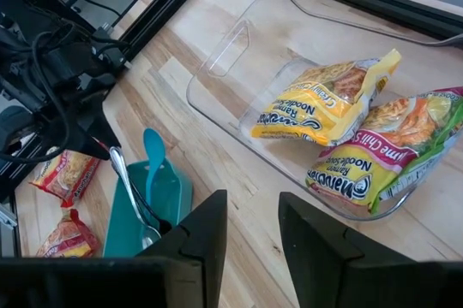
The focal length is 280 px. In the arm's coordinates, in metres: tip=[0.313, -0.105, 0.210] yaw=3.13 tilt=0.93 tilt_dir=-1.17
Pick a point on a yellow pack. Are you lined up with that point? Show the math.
Yellow pack: pixel (316, 112)
Where the gripper would land if it went straight down: (341, 258)
Gap right in the picture: about 0.011 m (measured parallel to the ground, though from here the point appears left of the landing spot)
Gap up in the picture: about 0.125 m
Picture right, in the arm's axes = (cos(yaw), sin(yaw)) = (cos(3.13), sin(3.13)) = (-1.000, 0.012)
Picture up, in the arm's axes = (-sin(yaw), cos(yaw)) = (-0.012, -1.000)
Move = gap right * picture right + gap up * picture up = 0.011 * (-1.000, 0.012) + 0.125 * (-0.012, -1.000) = (-0.012, -0.125) m
Goal = tip + move = (0.313, -0.105) + (-0.012, -0.125) = (0.301, -0.230) m
Distance to move = sqrt((-0.012)^2 + (-0.125)^2) = 0.126 m
Lined up (within 0.02 m)? 0.126 >= 0.02, so no
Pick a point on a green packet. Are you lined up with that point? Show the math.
Green packet: pixel (413, 174)
Where the gripper would land if it went straight down: (341, 258)
Gap right in the picture: about 0.071 m
Gap up in the picture: about 0.042 m
Picture right, in the arm's axes = (cos(yaw), sin(yaw)) = (cos(3.13), sin(3.13)) = (-1.000, 0.012)
Picture up, in the arm's axes = (-sin(yaw), cos(yaw)) = (-0.012, -1.000)
Move = gap right * picture right + gap up * picture up = 0.071 * (-1.000, 0.012) + 0.042 * (-0.012, -1.000) = (-0.072, -0.041) m
Goal = tip + move = (0.313, -0.105) + (-0.072, -0.041) = (0.241, -0.146) m
Distance to move = sqrt((-0.072)^2 + (-0.041)^2) = 0.083 m
Lined up (within 0.02 m)? 0.083 >= 0.02, so no
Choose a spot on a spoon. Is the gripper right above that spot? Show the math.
Spoon: pixel (118, 159)
Where the gripper would land if it went straight down: (341, 258)
Gap right in the picture: about -0.263 m
Gap up in the picture: about 0.136 m
Picture right, in the arm's axes = (cos(yaw), sin(yaw)) = (cos(3.13), sin(3.13)) = (-1.000, 0.012)
Picture up, in the arm's axes = (-sin(yaw), cos(yaw)) = (-0.012, -1.000)
Move = gap right * picture right + gap up * picture up = -0.263 * (-1.000, 0.012) + 0.136 * (-0.012, -1.000) = (0.261, -0.139) m
Goal = tip + move = (0.313, -0.105) + (0.261, -0.139) = (0.574, -0.244) m
Distance to move = sqrt(0.261^2 + (-0.139)^2) = 0.296 m
Lined up (within 0.02 m)? 0.296 >= 0.02, so no
